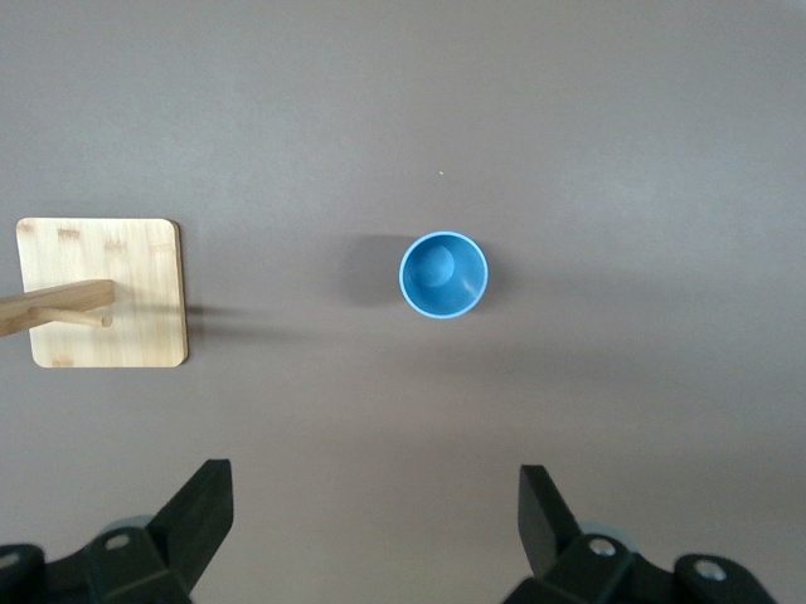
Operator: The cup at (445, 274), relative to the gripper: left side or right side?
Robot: right
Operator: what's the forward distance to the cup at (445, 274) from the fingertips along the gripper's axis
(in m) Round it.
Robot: 0.38 m
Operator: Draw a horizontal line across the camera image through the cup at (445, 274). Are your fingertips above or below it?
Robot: below
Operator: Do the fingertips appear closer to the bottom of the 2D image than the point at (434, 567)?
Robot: no
